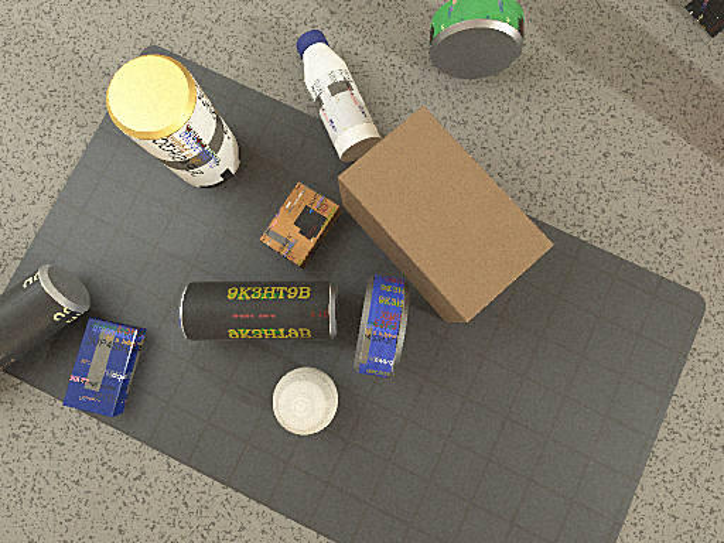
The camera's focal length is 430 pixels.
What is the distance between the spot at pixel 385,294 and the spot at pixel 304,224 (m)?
0.113
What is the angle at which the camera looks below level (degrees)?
83
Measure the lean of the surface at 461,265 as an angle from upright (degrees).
90
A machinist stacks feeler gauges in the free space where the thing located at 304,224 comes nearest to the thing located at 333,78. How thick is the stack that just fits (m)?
0.039
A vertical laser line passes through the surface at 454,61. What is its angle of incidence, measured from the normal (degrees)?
90
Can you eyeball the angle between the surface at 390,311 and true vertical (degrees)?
74
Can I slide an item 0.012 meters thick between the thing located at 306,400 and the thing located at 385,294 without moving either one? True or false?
True.
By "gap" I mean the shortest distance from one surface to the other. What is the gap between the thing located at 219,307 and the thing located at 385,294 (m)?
0.019
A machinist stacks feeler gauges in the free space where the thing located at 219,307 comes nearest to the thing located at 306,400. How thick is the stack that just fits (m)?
0.024
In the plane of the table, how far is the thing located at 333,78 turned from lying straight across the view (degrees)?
66
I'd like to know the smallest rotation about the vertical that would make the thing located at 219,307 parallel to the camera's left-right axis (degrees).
0
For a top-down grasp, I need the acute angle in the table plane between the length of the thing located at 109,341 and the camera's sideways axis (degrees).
77
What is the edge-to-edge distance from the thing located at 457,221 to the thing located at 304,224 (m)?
0.005
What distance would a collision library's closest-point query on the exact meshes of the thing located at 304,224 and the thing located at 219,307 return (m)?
0.014
